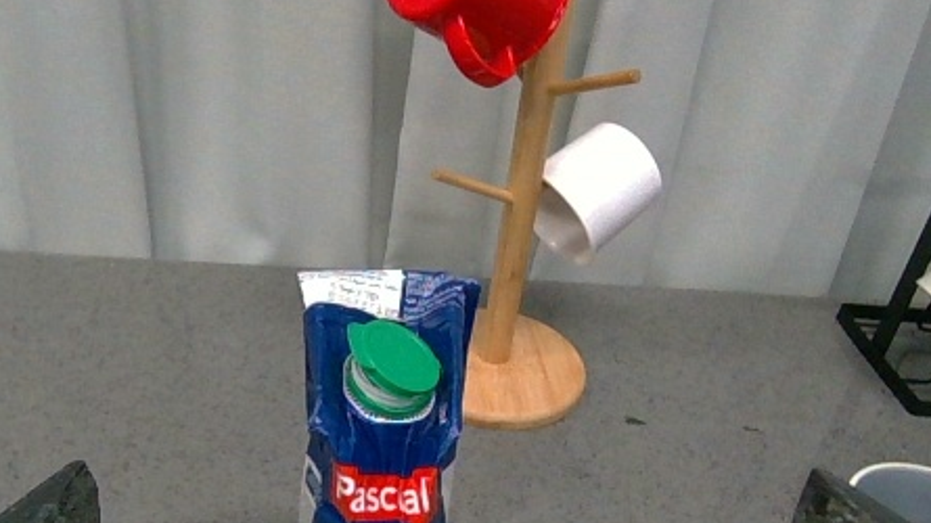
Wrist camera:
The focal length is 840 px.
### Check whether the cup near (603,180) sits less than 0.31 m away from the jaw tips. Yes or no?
No.

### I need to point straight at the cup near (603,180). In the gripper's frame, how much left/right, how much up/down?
Right: 0.137 m, then down: 0.104 m.

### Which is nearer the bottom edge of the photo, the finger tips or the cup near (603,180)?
The finger tips.

